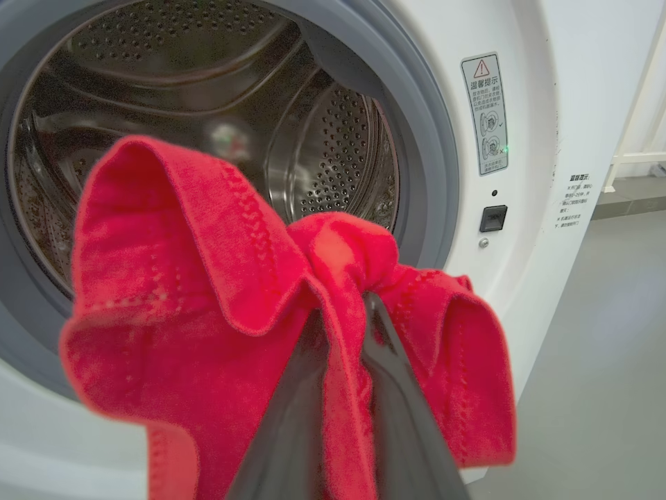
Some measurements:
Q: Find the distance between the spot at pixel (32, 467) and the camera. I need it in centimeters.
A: 24.2 centimetres
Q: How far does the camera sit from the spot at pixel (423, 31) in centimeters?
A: 17.4 centimetres
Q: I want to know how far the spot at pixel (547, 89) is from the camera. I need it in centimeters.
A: 19.7 centimetres
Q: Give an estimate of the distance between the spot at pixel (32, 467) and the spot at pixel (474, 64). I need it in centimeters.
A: 39.4 centimetres
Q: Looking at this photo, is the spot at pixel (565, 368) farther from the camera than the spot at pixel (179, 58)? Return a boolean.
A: True
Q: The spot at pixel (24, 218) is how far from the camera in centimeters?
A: 23.5 centimetres
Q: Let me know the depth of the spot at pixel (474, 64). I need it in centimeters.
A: 19.0 centimetres
